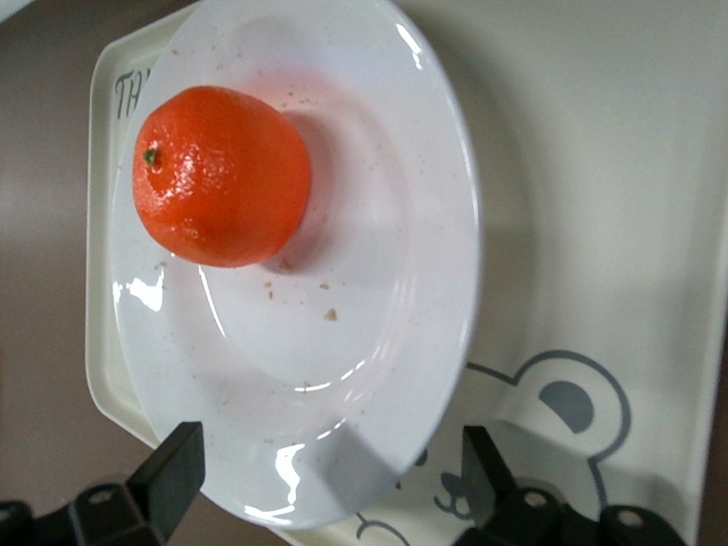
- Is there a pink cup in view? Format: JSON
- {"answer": false}
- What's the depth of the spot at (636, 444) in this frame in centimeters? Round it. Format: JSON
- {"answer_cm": 13}
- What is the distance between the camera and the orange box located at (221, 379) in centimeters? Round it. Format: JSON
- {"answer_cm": null}
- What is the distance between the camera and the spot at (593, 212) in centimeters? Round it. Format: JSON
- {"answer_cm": 13}
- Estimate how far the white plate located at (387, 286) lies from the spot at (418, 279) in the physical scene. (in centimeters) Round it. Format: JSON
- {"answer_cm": 2}
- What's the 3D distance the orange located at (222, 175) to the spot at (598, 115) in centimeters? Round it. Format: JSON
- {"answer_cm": 13}
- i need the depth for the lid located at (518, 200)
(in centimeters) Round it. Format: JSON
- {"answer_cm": null}
